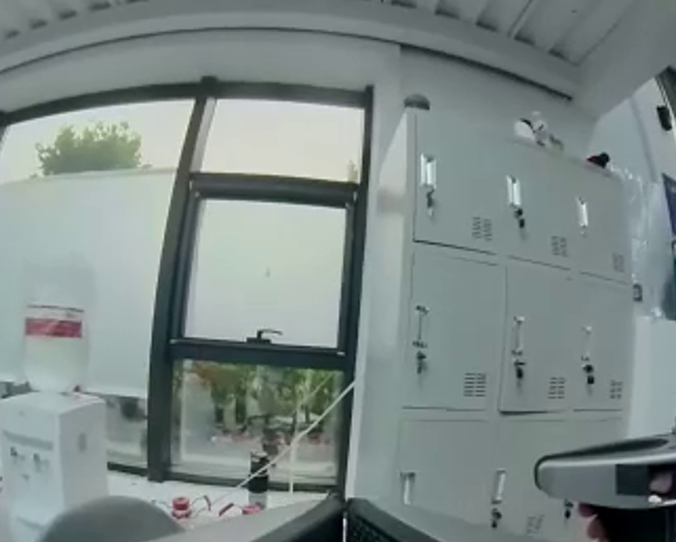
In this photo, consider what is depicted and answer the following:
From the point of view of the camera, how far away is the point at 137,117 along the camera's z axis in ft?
5.93

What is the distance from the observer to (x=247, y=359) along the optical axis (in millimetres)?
1472

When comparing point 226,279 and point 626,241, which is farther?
point 226,279

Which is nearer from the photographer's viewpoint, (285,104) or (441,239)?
(441,239)

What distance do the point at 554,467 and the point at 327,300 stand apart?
1453mm

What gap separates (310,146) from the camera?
1818mm

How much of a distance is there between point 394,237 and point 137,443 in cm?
164.7

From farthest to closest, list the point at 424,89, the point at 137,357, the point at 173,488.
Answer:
the point at 424,89, the point at 137,357, the point at 173,488

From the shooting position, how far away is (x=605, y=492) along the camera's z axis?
12.7 cm

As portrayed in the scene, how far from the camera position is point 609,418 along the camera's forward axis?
2.725 ft

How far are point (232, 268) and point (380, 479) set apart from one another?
1.22m

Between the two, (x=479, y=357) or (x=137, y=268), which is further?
(x=137, y=268)

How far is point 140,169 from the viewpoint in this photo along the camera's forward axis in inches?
67.13

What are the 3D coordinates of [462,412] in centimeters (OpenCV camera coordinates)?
(35.2, 38.4, 79.2)

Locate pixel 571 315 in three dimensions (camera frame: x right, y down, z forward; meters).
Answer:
(0.763, 0.114, 0.897)

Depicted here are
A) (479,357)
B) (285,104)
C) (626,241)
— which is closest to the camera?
(479,357)

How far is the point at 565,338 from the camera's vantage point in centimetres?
87.6

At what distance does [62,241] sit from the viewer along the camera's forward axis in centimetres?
155.4

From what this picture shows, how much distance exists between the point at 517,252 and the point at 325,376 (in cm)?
106.4

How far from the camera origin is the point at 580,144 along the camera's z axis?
5.508 feet

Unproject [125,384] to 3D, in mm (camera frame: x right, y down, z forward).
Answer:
(-1133, 553, 1424)

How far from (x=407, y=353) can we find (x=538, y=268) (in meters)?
0.51

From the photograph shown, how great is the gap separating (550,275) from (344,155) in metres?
1.28
